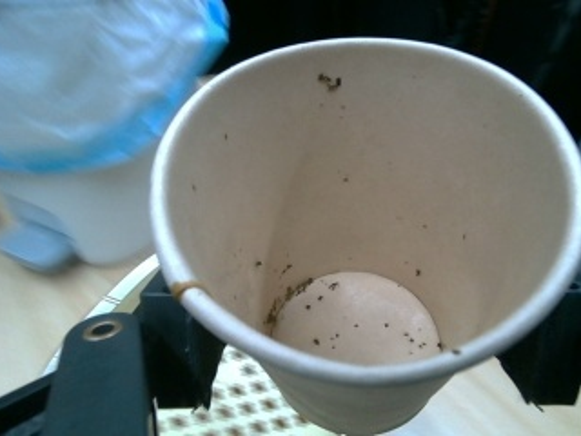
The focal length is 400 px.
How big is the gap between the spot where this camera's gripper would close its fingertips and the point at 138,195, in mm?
300

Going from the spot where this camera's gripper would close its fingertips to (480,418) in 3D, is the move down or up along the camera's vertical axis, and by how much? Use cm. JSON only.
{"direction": "down", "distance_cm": 15.3}

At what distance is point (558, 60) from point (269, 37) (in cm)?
119.0

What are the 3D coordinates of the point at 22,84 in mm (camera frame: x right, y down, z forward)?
(-170, -85, 261)

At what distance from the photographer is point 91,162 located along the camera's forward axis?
11.96 inches

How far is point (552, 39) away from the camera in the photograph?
58.36 inches

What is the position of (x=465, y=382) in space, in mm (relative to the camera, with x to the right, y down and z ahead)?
(149, 140, 325)

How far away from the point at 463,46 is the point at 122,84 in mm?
2025

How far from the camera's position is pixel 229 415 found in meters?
0.200

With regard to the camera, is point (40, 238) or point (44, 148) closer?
point (44, 148)

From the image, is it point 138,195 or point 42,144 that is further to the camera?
point 138,195

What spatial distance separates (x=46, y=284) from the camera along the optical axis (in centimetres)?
38.3

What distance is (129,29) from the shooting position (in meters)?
0.272

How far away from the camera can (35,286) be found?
0.380m

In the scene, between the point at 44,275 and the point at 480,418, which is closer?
the point at 480,418

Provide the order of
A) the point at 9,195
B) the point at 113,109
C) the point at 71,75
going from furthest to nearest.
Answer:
the point at 9,195 > the point at 113,109 > the point at 71,75

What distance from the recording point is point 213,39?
0.316m

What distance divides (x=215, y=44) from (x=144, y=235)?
0.639 ft

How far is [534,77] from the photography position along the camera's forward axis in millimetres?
1596

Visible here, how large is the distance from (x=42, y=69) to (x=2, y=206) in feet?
0.899

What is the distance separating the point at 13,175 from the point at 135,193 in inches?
3.60

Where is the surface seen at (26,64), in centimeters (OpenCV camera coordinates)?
(-16.4, -9.6, 25.4)

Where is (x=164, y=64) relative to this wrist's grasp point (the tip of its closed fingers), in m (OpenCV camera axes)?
(-0.106, -0.117, 0.177)

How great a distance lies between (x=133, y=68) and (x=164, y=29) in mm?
36

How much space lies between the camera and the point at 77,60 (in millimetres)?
263

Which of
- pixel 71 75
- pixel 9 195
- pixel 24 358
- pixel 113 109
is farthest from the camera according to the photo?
pixel 9 195
